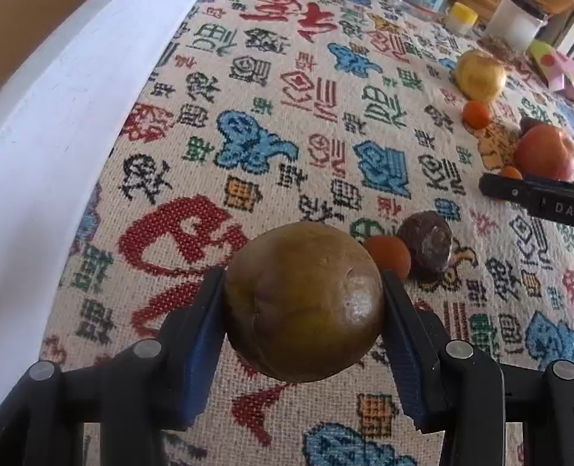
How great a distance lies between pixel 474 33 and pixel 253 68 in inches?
19.78

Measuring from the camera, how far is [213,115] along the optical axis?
256 mm

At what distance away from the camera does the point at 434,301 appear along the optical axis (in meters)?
0.219

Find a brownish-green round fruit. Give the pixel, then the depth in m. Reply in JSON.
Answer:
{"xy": [303, 301], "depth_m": 0.090}

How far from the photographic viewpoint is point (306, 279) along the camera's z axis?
9.2 centimetres

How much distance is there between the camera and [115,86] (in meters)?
0.193

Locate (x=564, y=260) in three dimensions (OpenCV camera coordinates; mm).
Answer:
(251, 35, 270)

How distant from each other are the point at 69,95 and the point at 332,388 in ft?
0.610

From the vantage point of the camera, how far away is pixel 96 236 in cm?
18.6

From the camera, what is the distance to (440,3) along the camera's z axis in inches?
18.55

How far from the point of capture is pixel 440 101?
353mm

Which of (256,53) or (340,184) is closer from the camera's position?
(340,184)

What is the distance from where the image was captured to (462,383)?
67mm

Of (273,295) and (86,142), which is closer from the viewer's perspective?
(273,295)

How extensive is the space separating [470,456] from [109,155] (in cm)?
23.7

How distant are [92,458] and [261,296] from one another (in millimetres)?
97

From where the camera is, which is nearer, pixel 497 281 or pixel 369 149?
pixel 497 281

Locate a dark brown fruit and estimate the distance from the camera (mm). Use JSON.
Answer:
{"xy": [427, 242], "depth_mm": 212}

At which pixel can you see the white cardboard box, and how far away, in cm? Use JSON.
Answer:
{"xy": [23, 121], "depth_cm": 10.4}

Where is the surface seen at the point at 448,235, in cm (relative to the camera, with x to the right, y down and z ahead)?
(10.2, 0.3, 21.9)
